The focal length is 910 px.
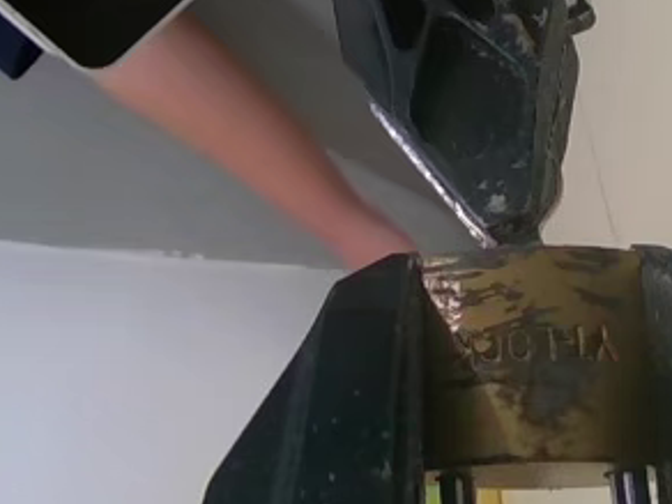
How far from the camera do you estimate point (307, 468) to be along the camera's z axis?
0.217ft

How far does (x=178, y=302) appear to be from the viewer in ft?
2.984

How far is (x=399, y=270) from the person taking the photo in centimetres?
9.0

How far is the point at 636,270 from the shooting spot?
0.091 meters

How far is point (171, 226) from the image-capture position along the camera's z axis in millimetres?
898

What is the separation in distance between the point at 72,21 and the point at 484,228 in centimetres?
10.6

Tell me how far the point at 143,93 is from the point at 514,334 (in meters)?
0.611

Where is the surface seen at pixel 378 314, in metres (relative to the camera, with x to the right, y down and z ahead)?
(0.004, 0.005, 0.081)

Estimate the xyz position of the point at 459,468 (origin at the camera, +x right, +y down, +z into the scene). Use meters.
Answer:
(0.012, 0.021, 0.089)

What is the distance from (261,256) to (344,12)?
0.820 metres

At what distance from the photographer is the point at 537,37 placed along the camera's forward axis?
0.101 metres

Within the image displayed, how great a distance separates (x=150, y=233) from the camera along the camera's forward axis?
908 mm

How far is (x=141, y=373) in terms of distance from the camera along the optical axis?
882mm

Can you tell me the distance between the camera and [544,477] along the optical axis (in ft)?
0.309

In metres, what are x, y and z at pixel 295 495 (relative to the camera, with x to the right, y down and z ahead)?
(-0.003, 0.017, 0.065)

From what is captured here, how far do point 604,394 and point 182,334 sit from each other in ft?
2.733
